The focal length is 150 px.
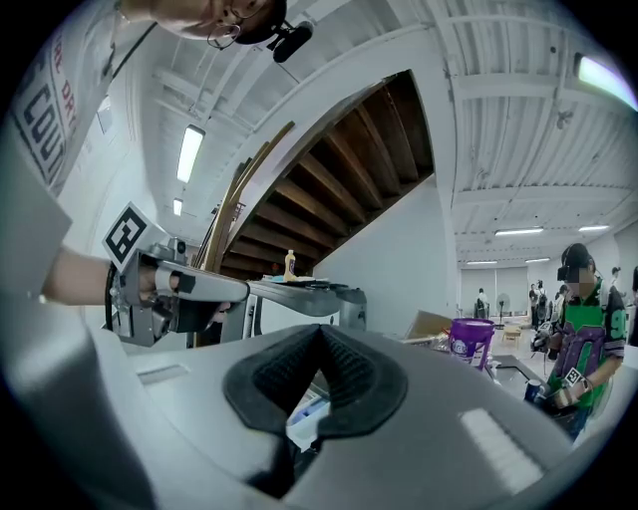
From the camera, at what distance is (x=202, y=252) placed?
1950 mm

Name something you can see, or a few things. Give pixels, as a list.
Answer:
- drawer (305,408)

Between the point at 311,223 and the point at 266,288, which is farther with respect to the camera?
the point at 311,223

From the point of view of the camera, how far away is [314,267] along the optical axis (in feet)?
7.437

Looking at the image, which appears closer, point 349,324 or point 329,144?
point 329,144

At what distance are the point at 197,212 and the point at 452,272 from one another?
5739 millimetres

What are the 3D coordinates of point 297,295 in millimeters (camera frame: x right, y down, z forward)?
(-119, 222, 717)

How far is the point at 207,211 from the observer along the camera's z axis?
3219 mm

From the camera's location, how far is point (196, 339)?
108.3 cm

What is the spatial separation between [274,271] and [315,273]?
64.5cm

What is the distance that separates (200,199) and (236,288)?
4.122 m

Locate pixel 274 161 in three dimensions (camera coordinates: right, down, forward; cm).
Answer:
(-47.5, -88.9, 135.1)

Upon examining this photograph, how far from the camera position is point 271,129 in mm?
1140

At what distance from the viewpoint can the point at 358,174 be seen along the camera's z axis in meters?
1.263

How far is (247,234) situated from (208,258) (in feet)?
1.552

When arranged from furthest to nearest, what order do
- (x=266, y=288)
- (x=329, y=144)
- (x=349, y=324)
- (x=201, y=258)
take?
(x=201, y=258)
(x=349, y=324)
(x=329, y=144)
(x=266, y=288)

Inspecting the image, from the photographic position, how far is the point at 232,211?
1489 millimetres

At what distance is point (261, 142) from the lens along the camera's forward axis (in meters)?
1.297
